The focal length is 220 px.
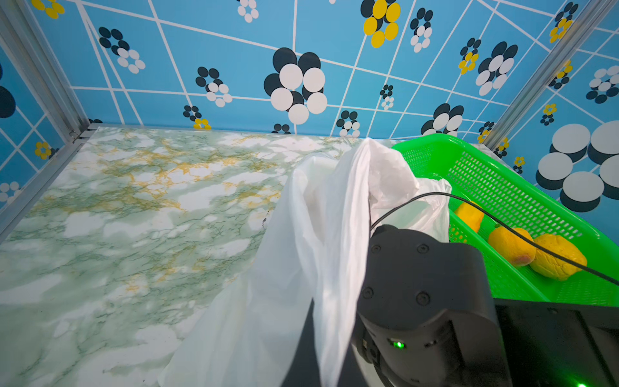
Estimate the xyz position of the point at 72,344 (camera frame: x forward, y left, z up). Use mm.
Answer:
(222, 256, -158)

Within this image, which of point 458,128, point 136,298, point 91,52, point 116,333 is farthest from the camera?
point 458,128

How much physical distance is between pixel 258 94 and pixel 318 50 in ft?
0.553

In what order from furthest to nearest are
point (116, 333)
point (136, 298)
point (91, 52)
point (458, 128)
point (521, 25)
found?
point (458, 128) > point (521, 25) > point (91, 52) > point (136, 298) > point (116, 333)

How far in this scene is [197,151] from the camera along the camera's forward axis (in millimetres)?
451

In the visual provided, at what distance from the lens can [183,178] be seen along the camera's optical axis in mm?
397

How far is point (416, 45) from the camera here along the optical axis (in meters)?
0.535

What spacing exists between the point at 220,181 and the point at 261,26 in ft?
0.988

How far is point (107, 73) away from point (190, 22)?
0.637 ft

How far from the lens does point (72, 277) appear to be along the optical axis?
26.0cm

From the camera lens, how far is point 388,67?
1.823 feet

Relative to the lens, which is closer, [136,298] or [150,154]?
[136,298]

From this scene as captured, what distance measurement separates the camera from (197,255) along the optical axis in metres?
0.307

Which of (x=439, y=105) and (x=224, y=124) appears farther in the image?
(x=439, y=105)

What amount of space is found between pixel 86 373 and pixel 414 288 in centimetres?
32.1

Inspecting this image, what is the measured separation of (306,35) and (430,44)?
1.026 ft

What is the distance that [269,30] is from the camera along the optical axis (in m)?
0.446

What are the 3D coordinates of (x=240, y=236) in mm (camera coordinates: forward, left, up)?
(341, 129, -83)

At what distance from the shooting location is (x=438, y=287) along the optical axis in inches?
3.57

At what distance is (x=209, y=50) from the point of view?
443mm

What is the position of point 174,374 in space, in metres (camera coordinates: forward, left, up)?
(0.218, 0.150, -0.184)

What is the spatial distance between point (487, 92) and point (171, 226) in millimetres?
878

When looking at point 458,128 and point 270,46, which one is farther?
point 458,128
